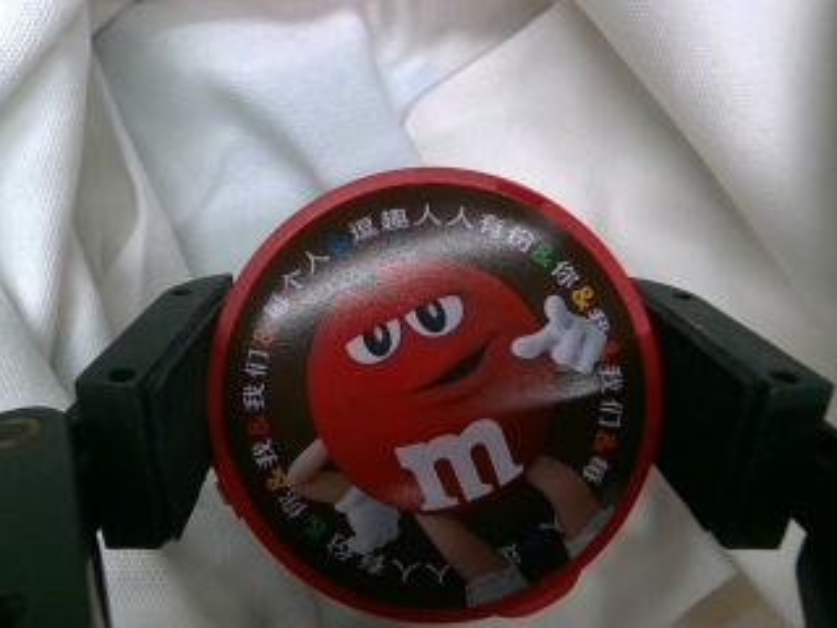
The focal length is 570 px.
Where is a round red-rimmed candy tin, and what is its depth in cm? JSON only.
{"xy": [435, 393], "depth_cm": 7.0}
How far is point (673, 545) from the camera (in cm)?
12.9
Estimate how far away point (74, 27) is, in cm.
12.4
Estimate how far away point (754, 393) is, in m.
0.069
